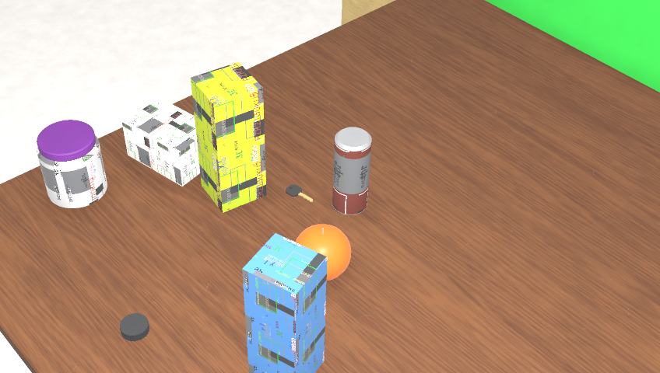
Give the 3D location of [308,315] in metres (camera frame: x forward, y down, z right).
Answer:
(1.000, 0.149, -0.025)

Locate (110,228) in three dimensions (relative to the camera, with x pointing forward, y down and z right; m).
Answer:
(1.279, 0.062, -0.323)

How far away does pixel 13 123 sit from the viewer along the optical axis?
289.7 centimetres

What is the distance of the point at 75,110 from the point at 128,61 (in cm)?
32.4

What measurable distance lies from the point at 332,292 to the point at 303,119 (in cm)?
38.7

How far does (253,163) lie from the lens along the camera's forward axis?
128.1cm

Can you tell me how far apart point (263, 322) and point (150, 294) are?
0.248 meters

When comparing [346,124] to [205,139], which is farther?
[346,124]

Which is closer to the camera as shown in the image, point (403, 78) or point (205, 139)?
point (205, 139)

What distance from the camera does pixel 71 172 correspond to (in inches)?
49.36

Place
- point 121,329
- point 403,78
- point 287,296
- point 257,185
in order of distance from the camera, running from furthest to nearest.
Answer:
point 403,78 → point 257,185 → point 121,329 → point 287,296

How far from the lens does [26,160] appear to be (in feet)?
9.057

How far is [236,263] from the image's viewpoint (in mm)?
1235

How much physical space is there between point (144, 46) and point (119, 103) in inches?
14.04

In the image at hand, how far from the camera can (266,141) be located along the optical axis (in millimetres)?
1436

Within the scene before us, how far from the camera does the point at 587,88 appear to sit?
61.63 inches

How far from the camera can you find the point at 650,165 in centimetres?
141.4
